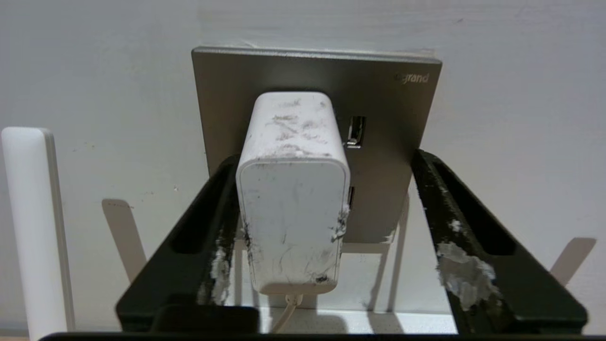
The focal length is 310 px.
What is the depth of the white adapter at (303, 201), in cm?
7.9
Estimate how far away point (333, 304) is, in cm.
20.3
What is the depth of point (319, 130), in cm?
8.0
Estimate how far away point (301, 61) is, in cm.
10.0
